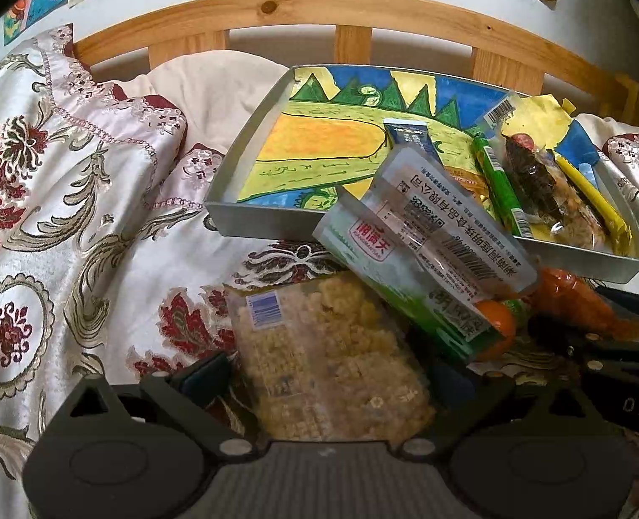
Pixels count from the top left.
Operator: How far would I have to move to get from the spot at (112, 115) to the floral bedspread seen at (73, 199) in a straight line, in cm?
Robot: Close to 12.3 cm.
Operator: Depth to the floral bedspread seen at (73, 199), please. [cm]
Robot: Somewhere near 17.9 cm.
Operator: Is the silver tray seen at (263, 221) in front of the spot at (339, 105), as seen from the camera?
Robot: Yes.
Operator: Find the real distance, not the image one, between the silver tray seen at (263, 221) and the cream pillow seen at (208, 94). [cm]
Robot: They're about 22.0 cm apart.
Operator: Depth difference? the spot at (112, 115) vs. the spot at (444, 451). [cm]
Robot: 19.1 cm, approximately.
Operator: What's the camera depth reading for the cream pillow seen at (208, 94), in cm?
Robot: Around 31.0 cm.
